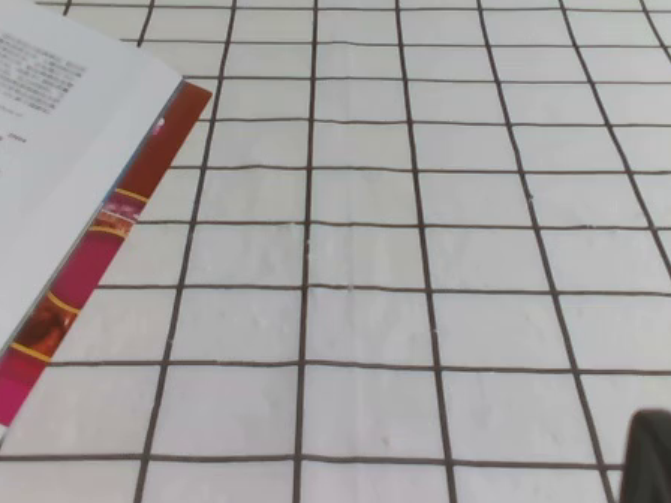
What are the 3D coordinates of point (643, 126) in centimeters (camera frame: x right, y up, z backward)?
(14.8, 6.0, -43.8)

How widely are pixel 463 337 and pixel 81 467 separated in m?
0.139

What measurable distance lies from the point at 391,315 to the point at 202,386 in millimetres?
75

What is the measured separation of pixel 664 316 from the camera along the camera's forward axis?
1.127 feet

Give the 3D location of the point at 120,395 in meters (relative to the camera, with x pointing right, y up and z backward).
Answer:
(-0.072, -0.049, -0.308)

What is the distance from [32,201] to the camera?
365mm

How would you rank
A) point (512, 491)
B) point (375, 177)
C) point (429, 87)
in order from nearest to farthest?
1. point (512, 491)
2. point (375, 177)
3. point (429, 87)

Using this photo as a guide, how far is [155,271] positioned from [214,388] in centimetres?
6.3

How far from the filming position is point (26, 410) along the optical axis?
0.301m

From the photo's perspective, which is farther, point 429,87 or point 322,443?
point 429,87

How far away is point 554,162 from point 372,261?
0.363 ft

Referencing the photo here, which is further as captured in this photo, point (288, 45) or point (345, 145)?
point (288, 45)

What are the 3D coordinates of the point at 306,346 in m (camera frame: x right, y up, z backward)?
(-0.010, -0.034, -0.326)

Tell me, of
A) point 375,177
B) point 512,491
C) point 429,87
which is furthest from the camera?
point 429,87

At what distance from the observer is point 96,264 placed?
1.156ft

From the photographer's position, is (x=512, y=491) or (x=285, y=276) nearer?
(x=512, y=491)

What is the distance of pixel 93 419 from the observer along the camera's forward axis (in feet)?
0.984

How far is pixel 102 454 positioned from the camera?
29.0cm

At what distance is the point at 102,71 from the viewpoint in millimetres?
438

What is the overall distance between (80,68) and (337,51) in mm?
134

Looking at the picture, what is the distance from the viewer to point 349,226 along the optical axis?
37.7 cm

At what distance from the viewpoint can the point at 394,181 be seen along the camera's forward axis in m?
0.400
